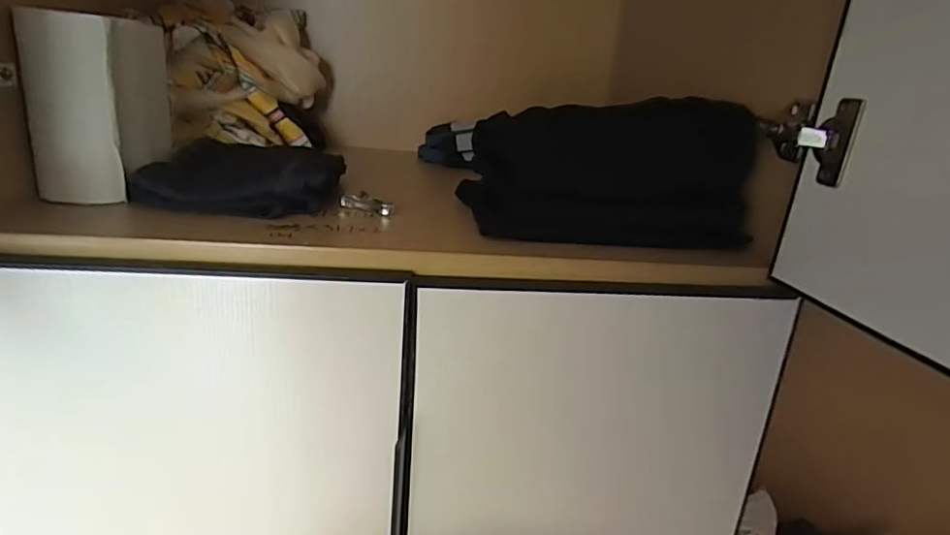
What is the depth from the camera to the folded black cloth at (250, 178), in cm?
52.8
